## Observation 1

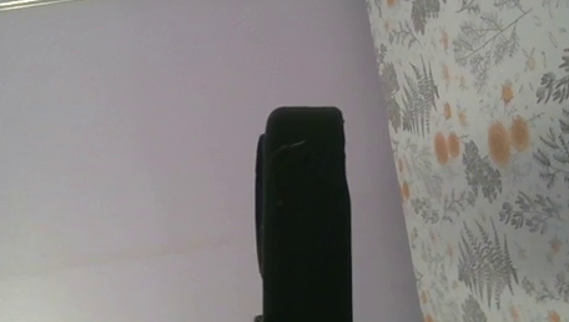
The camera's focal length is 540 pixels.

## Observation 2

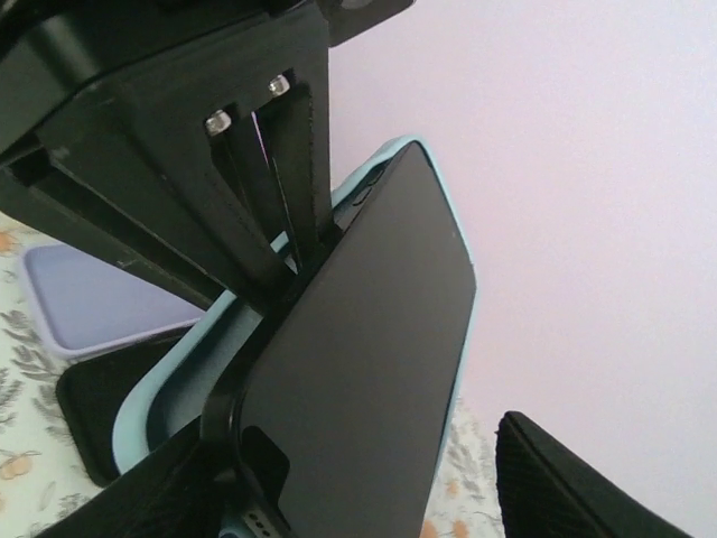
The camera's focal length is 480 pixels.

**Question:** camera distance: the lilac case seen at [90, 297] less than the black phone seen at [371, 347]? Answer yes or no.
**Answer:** No

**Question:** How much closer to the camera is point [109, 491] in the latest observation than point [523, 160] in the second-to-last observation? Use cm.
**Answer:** 39.3 cm

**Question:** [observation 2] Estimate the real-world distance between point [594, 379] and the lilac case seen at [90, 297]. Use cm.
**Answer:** About 43.1 cm

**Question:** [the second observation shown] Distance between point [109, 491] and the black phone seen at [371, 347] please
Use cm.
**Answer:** About 6.8 cm

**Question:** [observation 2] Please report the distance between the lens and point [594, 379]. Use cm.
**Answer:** About 45.4 cm

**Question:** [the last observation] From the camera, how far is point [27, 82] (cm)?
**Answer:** About 6.8 cm

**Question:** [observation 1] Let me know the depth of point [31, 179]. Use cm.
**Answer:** About 85.7 cm

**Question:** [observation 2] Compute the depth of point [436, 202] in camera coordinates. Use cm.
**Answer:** About 18.8 cm

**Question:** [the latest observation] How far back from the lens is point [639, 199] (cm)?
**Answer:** About 39.6 cm

